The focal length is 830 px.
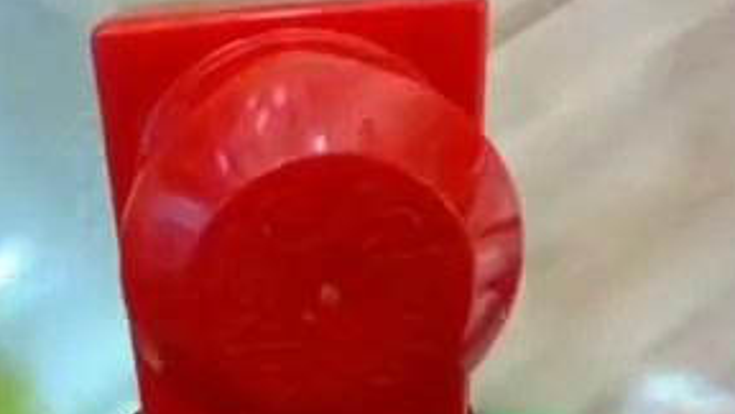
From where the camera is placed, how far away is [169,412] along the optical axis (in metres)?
0.070

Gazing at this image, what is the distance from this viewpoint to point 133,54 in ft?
0.226

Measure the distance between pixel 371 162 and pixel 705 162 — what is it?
44.9cm

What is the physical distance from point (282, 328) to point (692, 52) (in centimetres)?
44.6

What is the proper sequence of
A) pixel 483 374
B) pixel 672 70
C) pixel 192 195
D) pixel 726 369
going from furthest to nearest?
pixel 726 369, pixel 672 70, pixel 483 374, pixel 192 195

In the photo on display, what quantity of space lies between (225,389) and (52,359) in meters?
0.223

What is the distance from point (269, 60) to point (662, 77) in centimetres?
41.7

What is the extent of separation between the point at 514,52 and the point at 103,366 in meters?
0.228

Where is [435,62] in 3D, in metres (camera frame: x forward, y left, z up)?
(0.074, -0.005, 0.012)

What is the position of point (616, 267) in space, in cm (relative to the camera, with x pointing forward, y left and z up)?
(43.5, -11.9, -3.1)

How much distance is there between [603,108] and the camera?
0.426 m

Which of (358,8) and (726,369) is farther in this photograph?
(726,369)

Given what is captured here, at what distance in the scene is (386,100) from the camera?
6.3cm

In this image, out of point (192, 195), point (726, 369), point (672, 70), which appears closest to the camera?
point (192, 195)

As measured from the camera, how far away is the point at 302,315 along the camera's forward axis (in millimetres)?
61

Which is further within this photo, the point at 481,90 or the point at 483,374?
the point at 483,374

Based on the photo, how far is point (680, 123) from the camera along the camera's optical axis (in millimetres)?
461

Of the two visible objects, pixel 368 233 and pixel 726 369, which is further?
pixel 726 369

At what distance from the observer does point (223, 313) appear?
59mm

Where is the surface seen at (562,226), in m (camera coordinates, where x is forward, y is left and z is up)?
(0.412, -0.088, -0.010)

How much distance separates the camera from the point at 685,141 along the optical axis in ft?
1.523

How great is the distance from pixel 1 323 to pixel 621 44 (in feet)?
1.042

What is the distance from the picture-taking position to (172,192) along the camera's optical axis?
0.060 metres
